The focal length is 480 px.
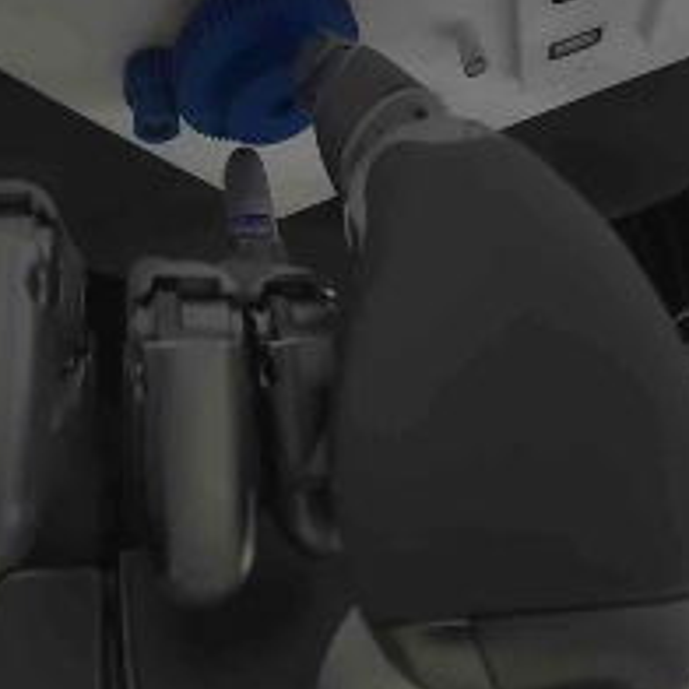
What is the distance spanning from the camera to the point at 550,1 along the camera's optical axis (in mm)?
138

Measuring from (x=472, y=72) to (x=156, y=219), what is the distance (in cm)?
19.2

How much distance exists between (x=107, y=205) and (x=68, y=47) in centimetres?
11.8

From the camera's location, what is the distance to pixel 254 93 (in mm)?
130

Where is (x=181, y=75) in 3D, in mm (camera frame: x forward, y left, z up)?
(124, 49, 61)

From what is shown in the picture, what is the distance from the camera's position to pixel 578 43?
0.542 ft

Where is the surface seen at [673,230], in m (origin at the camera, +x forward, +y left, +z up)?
(1.224, -1.012, 0.238)

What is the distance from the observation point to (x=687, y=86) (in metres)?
0.245

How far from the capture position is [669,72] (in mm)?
222

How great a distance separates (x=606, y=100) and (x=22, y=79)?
0.980ft

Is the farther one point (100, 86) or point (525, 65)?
point (525, 65)

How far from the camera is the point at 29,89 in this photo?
13.2 cm

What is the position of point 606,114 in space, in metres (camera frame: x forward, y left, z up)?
(0.265, -0.174, 0.115)

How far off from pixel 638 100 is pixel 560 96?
8.0cm

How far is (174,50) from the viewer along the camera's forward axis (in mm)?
135

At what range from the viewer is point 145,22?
0.121 m

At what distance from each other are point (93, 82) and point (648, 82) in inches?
11.69

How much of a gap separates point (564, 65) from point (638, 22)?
0.042m

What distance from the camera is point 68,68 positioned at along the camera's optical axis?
12.8cm
